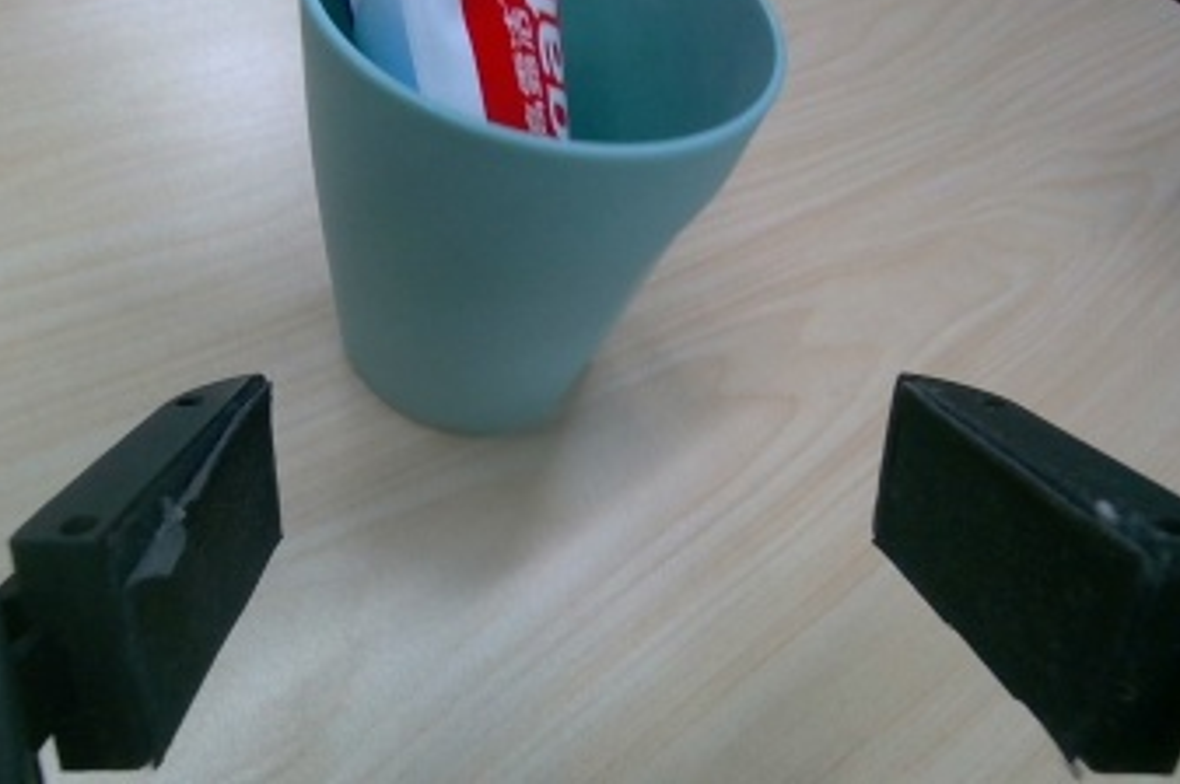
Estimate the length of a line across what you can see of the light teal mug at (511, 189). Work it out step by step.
Actual span ≈ 7.4 cm
Edge pixels: (320, 189), (716, 189)
Span in pixels = 716 - 320 = 396 px
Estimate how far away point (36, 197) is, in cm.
21.3
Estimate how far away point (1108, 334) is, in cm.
26.5
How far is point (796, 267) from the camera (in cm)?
25.4
